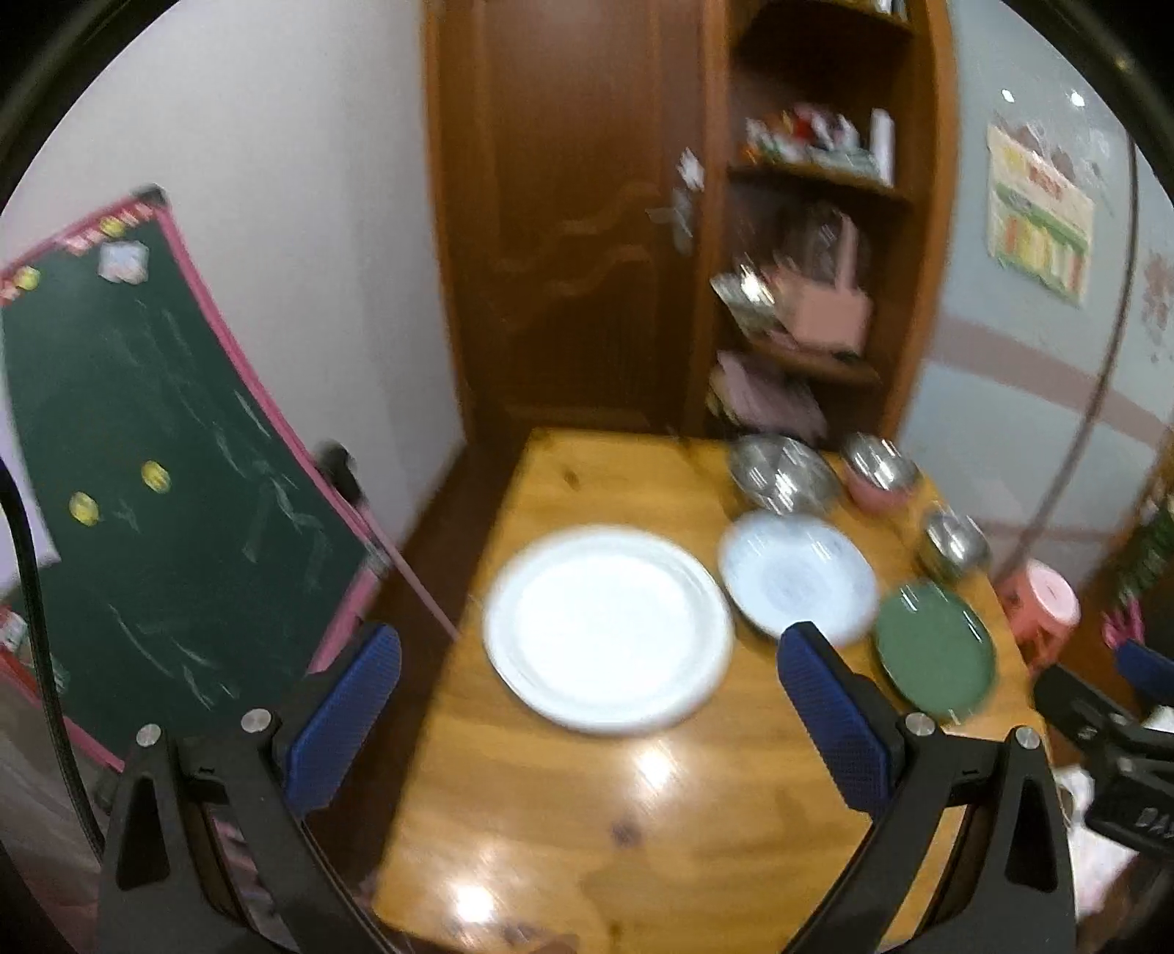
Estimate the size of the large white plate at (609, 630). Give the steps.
Physical span ≈ 23.2 cm
Edge pixels: (484, 622), (732, 638)
Apparent span = √((732 - 484)² + (638 - 622)²) = 249 px
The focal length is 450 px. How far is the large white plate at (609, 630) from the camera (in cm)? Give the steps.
Distance from the camera = focal length × physical span / apparent span = 450 × 23.2 / 249 = 41.9 cm
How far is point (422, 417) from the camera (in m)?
1.409
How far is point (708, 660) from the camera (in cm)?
37.4
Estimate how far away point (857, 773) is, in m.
0.064
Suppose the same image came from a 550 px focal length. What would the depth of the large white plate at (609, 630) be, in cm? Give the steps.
Distance from the camera = focal length × physical span / apparent span = 550 × 23.2 / 249 = 51.2 cm
